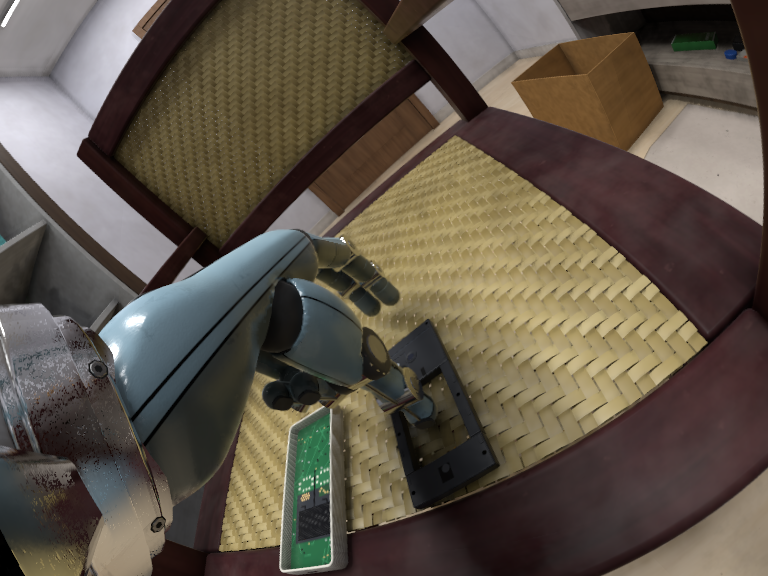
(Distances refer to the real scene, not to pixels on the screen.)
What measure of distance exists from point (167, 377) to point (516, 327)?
0.171 m

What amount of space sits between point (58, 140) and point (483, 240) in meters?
2.316

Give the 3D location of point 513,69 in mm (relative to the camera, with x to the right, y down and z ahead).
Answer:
(900, -1519, 1884)

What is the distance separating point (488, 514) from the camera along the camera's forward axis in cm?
12.0

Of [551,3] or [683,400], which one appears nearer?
[683,400]

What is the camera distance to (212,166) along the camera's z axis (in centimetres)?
46.4

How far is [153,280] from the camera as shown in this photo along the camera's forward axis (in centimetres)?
38.0

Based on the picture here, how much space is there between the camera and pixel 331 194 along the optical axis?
2.224 metres

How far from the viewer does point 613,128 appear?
0.707 metres

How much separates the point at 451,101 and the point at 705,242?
0.408m

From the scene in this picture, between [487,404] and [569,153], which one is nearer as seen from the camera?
[487,404]

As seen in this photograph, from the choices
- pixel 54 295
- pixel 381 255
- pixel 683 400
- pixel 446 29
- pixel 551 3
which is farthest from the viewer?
pixel 446 29

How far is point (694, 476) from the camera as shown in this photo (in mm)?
70

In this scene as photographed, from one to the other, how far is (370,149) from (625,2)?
1769 mm

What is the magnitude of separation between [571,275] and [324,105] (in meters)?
0.413

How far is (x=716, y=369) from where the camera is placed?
0.276 ft

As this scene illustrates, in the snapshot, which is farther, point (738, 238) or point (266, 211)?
point (266, 211)

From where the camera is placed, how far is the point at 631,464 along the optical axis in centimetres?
9.2

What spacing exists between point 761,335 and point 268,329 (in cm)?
19.0

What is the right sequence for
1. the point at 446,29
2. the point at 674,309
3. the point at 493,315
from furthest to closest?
the point at 446,29, the point at 493,315, the point at 674,309

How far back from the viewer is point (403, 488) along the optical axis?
16.1 cm

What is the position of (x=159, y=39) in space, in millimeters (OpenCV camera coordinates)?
(-331, -366, 322)

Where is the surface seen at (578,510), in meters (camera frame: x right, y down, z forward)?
(0.075, 0.086, 0.095)
